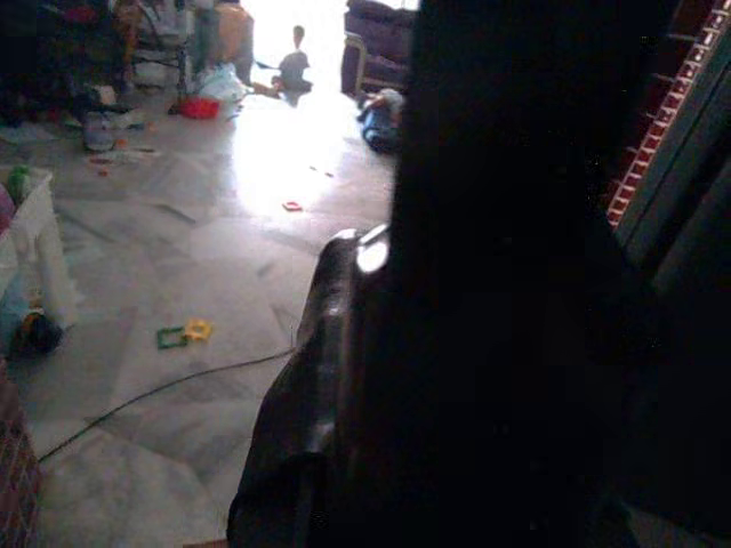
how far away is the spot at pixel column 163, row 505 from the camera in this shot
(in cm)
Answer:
Estimated at 88.4 centimeters.
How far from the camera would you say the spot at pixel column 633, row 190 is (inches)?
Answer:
28.8 inches from the camera.
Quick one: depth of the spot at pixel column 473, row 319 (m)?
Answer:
I'd estimate 0.058 meters.
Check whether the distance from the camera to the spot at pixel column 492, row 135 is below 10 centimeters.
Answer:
yes
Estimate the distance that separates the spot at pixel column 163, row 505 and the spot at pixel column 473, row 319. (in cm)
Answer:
The distance is about 101.9 centimeters.
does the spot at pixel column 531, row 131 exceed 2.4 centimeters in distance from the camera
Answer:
yes
